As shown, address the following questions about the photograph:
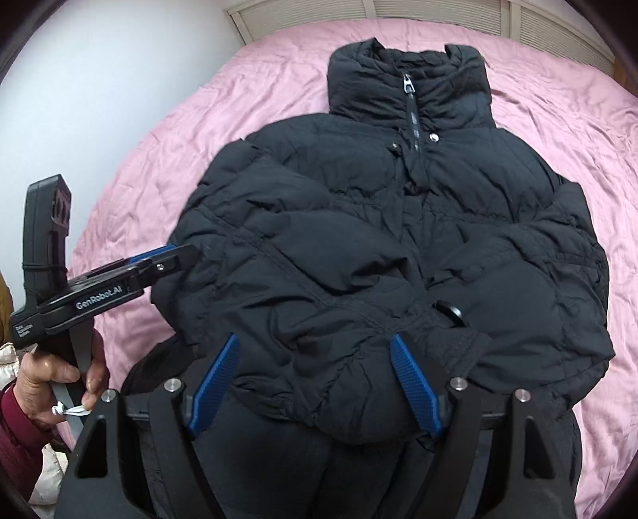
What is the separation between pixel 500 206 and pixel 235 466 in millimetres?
337

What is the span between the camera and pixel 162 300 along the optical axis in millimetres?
197

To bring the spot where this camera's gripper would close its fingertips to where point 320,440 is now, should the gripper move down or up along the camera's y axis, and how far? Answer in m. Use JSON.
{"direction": "down", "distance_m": 0.085}

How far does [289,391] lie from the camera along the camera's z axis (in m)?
0.141

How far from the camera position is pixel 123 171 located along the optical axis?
43.1cm

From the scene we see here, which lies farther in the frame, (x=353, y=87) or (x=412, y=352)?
(x=353, y=87)

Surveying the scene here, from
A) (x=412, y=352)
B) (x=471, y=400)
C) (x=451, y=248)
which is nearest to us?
(x=471, y=400)

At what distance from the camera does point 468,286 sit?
15.4 centimetres

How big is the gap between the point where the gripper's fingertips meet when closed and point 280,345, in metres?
0.034

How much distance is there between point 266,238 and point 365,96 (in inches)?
9.81

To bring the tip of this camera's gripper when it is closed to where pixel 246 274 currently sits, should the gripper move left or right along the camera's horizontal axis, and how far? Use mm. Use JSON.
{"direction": "left", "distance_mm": 48}

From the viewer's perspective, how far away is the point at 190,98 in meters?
0.541

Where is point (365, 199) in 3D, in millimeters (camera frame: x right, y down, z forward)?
(50, -72, 241)

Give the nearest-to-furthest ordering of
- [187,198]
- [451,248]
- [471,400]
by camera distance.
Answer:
[471,400] < [451,248] < [187,198]

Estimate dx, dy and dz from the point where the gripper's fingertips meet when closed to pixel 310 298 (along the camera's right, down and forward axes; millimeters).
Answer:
(-5, -19, 25)

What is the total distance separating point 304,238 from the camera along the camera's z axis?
16.6cm

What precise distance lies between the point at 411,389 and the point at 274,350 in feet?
0.305

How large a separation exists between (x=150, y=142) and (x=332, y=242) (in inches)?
24.38

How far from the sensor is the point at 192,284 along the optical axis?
0.186 metres

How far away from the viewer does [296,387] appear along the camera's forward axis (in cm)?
13.9

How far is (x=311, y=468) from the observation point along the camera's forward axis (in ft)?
0.437

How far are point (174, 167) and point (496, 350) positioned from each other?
1.737 ft

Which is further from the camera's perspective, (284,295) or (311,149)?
(311,149)

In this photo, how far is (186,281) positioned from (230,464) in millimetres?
153

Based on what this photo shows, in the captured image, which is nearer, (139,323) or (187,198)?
(139,323)

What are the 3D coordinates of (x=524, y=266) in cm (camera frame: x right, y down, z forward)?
(15.9, -0.2, 13.8)

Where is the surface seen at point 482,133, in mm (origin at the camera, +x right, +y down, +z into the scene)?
(210, -172, 222)
